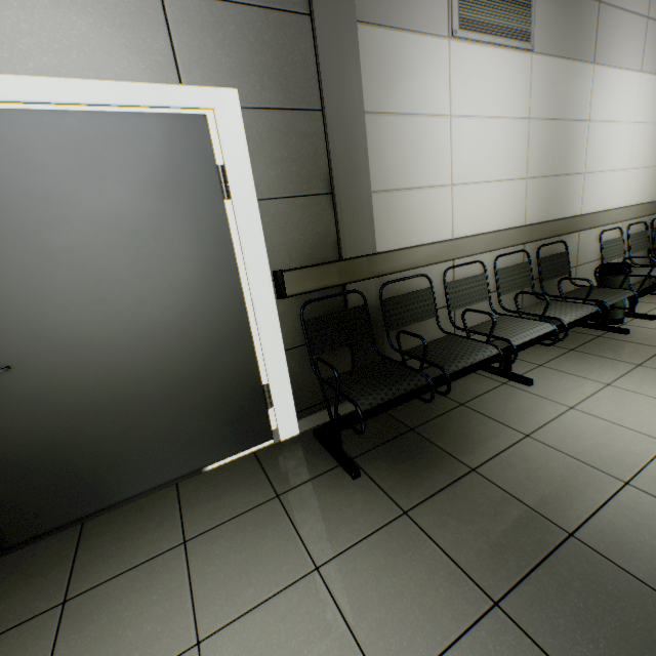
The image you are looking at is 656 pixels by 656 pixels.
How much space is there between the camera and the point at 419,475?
6.15 feet

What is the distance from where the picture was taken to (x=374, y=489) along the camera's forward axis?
1.82 metres

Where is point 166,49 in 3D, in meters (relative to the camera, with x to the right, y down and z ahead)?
(-0.80, -1.39, 1.63)

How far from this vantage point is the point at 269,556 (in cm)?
152

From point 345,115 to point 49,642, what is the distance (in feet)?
9.79

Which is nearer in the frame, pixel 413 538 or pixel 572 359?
pixel 413 538

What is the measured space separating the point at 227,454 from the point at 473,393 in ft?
6.30

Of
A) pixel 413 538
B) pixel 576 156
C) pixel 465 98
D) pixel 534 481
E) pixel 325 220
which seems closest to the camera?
pixel 413 538

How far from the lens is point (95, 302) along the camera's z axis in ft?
5.53

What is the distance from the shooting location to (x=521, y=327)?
259 centimetres

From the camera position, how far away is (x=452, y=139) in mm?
2596

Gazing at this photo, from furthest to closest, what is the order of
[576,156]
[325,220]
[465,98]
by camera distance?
1. [576,156]
2. [465,98]
3. [325,220]

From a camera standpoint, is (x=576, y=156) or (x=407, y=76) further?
(x=576, y=156)

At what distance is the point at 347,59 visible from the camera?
2.04 meters

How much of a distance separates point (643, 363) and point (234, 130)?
355 centimetres

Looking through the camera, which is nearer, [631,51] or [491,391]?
[491,391]

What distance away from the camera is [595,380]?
2.57 metres

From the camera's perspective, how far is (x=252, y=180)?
192 centimetres

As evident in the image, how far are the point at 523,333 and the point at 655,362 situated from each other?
1.29 m

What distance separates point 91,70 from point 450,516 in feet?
8.87

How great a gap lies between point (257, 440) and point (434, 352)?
1.39 metres

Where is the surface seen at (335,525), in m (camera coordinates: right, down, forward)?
(0.04, 0.98, 1.63)

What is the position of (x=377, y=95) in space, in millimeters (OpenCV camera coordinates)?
(336, -1570, 2219)
